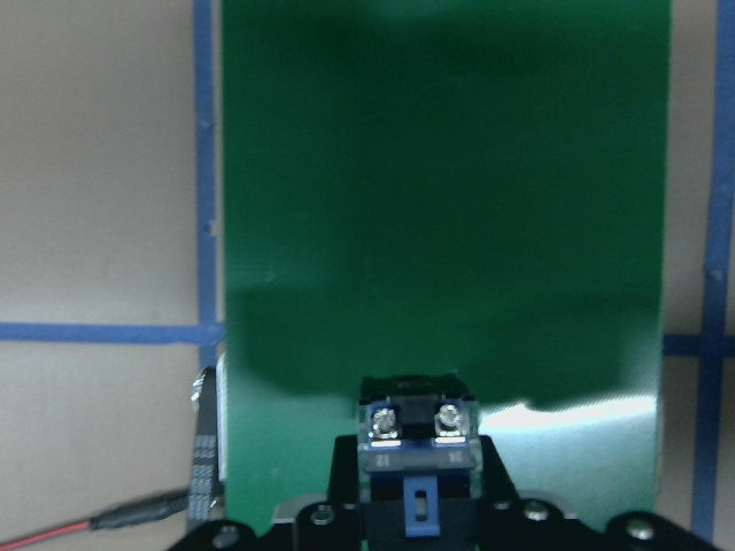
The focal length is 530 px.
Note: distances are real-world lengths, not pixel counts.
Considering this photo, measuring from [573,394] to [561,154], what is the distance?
8.1cm

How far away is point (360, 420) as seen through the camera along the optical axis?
12.5 cm

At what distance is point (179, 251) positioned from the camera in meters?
0.270

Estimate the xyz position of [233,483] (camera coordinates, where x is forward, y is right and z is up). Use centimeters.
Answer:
(19.6, -5.1, -7.6)

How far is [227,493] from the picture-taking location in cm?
19.7

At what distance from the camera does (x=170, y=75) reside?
10.41 inches

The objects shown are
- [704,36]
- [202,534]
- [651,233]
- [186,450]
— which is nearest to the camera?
[202,534]

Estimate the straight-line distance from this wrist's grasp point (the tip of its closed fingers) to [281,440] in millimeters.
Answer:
56

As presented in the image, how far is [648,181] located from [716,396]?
0.418 feet

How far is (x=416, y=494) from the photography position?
0.114 m

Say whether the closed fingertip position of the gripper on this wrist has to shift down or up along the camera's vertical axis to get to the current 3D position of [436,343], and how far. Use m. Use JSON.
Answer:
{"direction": "up", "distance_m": 0.035}

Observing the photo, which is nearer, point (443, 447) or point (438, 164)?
point (443, 447)

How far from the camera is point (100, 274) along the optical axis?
10.90 inches

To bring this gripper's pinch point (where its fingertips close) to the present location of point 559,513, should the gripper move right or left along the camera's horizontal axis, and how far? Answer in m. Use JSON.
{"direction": "right", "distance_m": 0.027}

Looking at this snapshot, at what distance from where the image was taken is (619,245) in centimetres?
17.6

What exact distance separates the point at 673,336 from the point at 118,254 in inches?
10.71

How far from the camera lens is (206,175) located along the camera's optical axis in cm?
26.6

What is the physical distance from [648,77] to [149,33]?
8.93 inches

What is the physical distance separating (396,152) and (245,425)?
0.367 ft

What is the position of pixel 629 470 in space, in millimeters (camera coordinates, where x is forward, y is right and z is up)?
(179, 87, -65)

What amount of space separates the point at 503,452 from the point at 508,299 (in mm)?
53

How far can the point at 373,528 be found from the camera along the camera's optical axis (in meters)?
0.114

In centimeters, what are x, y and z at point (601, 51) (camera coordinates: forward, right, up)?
(17.3, 7.5, 7.4)

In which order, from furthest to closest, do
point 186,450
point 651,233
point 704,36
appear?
1. point 186,450
2. point 704,36
3. point 651,233

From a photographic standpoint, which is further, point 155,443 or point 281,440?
point 155,443

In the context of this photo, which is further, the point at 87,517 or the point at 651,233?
the point at 87,517

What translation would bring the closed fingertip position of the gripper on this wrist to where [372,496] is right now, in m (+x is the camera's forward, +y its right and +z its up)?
(-0.043, -0.012, 0.009)
